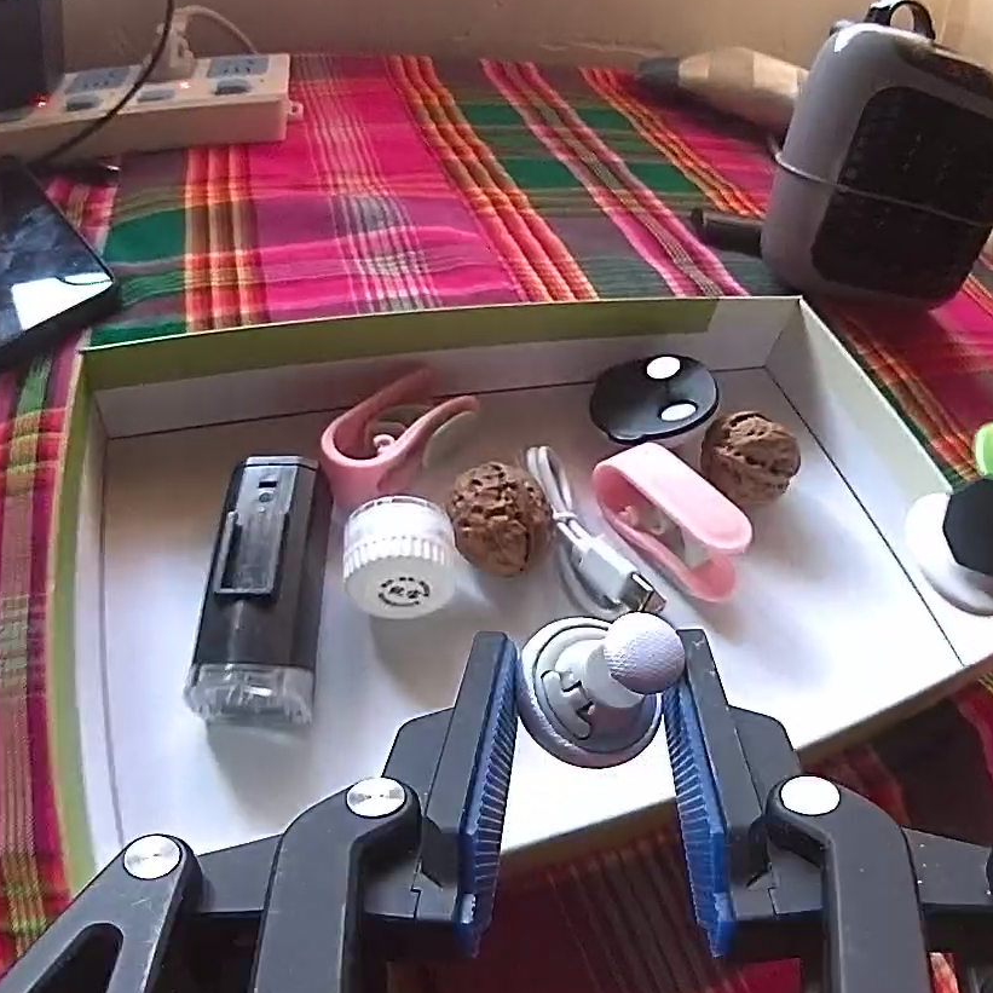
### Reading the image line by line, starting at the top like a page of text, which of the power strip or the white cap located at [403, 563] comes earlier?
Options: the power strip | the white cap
the power strip

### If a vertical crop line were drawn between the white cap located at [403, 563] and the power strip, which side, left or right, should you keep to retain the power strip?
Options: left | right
left

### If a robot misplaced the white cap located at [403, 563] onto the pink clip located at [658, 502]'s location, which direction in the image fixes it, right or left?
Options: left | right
left

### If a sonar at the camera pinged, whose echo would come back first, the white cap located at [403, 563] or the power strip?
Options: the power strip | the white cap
the white cap

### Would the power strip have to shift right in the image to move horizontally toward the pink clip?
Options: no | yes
yes

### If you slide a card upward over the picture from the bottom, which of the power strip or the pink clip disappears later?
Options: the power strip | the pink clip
the power strip

